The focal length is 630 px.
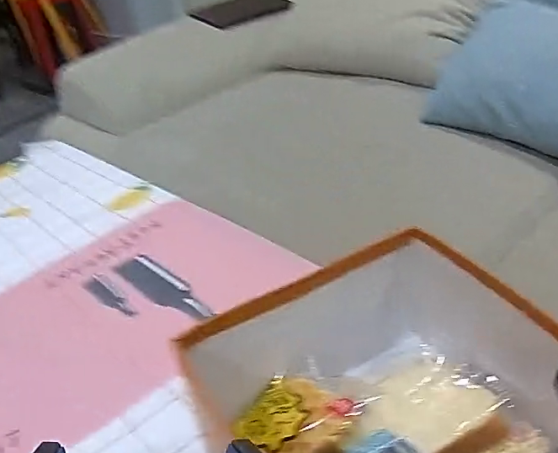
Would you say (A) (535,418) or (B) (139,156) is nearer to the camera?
(A) (535,418)

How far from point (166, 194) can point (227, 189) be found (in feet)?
0.290

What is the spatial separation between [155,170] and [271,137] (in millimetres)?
183

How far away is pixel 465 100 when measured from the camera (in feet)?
2.679

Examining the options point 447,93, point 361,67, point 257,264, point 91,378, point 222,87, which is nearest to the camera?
point 91,378

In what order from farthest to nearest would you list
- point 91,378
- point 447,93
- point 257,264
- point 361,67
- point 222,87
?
point 222,87 > point 361,67 > point 447,93 > point 257,264 > point 91,378

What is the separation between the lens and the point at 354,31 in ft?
3.461

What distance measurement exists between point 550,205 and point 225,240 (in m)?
0.391

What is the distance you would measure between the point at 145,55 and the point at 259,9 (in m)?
0.309

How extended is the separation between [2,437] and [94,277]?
24.4 centimetres

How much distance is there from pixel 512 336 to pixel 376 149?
46.9 cm

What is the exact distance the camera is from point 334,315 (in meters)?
0.486

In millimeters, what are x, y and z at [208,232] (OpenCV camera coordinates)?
(-85, 8, 760)

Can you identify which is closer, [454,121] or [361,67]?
[454,121]

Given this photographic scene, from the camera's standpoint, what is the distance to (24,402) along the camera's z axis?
54.6 centimetres

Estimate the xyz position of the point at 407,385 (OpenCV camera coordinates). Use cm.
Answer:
(9.9, 11.5, 45.4)

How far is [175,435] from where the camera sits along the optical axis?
1.611ft

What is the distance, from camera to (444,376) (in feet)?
1.476

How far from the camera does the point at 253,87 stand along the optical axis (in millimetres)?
1142

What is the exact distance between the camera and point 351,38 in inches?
41.71

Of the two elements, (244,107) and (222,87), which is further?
(222,87)

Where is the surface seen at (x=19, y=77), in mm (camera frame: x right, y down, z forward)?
(-1475, -914, 3403)

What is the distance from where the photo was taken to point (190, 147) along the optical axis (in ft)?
3.233
